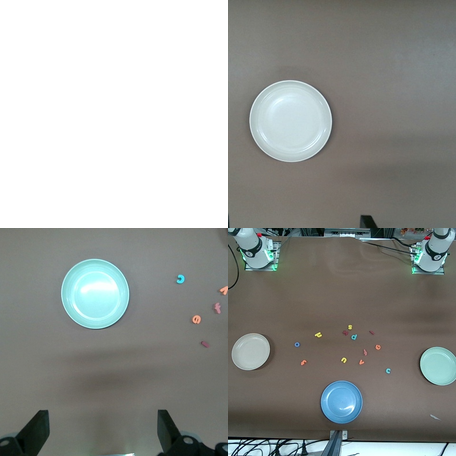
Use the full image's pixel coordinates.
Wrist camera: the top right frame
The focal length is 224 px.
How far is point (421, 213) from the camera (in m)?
0.61
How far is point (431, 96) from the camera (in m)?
0.55
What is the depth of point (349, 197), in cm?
60.1
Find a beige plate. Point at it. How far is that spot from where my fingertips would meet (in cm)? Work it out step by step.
Where the fingertips would meet: pixel (296, 220), depth ~ 16.4 cm
Beige plate: pixel (291, 121), depth ~ 55.4 cm
Forward = object depth - fingertip depth = 55.4 - 16.4 = 39.0 cm
Right of the fingertips ~ -3.9 cm
Down from the fingertips ~ -10.4 cm
Total distance = sqrt(forward**2 + right**2 + down**2) = sqrt(39.0**2 + (-3.9)**2 + (-10.4)**2) = 40.6 cm
